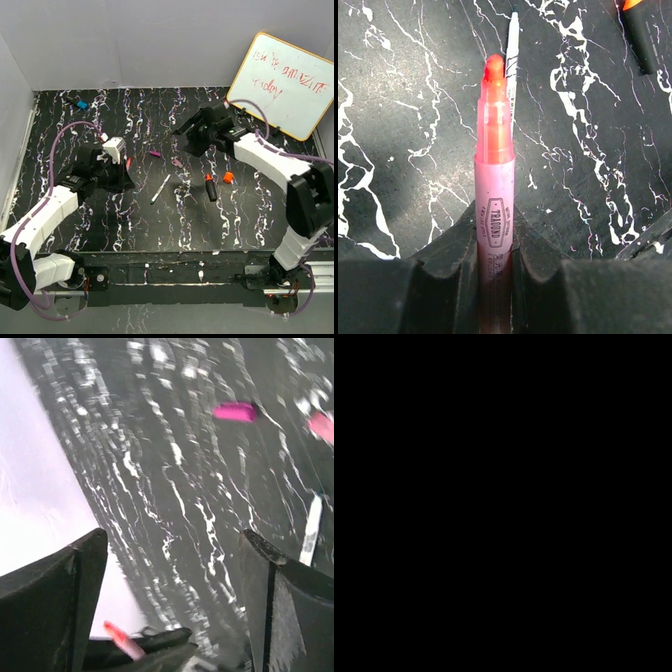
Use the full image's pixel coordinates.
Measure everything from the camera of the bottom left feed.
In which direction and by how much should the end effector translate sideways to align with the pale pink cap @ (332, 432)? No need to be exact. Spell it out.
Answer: right eleven centimetres
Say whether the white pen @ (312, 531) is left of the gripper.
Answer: no
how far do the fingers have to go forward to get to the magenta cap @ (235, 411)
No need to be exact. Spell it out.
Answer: fifteen centimetres
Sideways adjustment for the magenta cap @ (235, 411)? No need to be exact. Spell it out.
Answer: right five centimetres
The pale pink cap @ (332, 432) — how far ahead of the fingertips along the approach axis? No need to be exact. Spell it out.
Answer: ten centimetres
